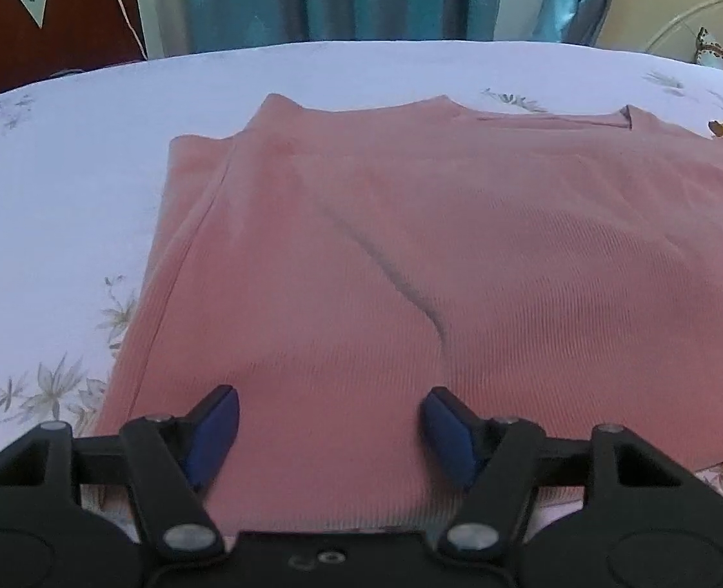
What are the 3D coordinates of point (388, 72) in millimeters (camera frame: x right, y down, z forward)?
(25, -187, 375)

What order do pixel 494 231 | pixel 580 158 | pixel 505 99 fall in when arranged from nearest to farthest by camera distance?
1. pixel 494 231
2. pixel 580 158
3. pixel 505 99

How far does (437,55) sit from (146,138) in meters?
0.282

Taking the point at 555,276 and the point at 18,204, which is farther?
the point at 18,204

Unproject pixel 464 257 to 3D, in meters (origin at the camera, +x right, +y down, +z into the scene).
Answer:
(0.043, -0.015, 0.196)

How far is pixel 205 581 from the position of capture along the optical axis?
5.1 centimetres

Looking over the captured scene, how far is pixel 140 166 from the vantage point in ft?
0.851

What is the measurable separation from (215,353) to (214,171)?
127 mm

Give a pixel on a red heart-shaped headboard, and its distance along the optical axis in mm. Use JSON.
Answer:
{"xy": [15, 23], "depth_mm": 926}

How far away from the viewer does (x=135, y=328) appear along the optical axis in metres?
0.165

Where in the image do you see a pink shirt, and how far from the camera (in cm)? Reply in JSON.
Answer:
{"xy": [473, 262], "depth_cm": 19.4}

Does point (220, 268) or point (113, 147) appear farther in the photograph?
point (113, 147)

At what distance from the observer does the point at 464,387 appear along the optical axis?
0.156 meters

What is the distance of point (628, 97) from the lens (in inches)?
14.48

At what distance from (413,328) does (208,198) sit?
0.125 m

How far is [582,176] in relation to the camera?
0.248 m

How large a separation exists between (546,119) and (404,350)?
9.08 inches

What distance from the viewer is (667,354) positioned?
6.17 inches

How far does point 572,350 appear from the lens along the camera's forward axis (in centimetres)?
16.3
